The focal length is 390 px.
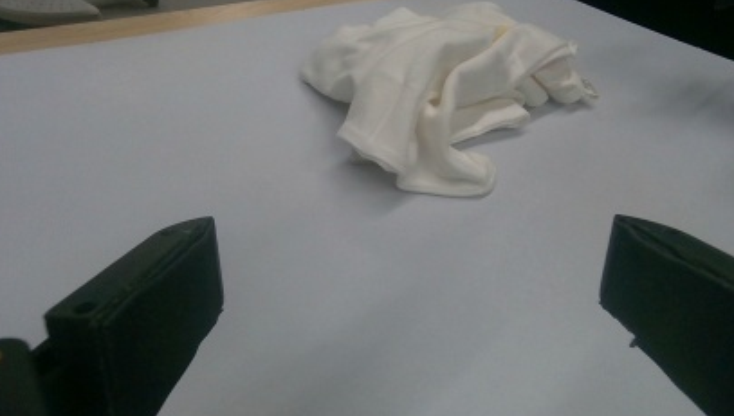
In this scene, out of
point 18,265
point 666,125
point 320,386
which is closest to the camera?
point 320,386

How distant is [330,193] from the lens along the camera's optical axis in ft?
0.743

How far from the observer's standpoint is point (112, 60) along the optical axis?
0.304 meters

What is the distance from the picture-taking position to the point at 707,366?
0.067m

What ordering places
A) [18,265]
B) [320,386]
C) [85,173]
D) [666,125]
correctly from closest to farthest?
[320,386] < [18,265] < [85,173] < [666,125]

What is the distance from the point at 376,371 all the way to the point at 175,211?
13.1 centimetres

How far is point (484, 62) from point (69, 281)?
10.01 inches

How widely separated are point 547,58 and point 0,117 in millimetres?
362

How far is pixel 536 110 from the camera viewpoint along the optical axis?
31.9 cm

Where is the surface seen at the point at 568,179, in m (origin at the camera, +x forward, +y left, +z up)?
(0.259, -0.135, 0.019)

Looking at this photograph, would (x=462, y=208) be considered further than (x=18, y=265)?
Yes

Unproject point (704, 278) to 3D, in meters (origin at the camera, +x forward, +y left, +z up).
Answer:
(0.067, -0.059, -0.012)

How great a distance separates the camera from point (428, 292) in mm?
187

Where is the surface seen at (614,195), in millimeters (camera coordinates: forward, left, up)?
(252, -161, 8)

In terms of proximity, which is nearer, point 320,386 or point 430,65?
point 320,386

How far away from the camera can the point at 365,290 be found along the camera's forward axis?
18.4cm

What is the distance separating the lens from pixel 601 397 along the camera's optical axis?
158 mm

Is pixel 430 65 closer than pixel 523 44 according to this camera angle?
Yes

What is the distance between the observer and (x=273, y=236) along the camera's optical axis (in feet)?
0.658

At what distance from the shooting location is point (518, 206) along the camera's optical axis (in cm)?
23.6

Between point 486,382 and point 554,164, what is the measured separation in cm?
17.0

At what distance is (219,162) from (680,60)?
19.89 inches

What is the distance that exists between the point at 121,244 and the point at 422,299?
14.6 centimetres
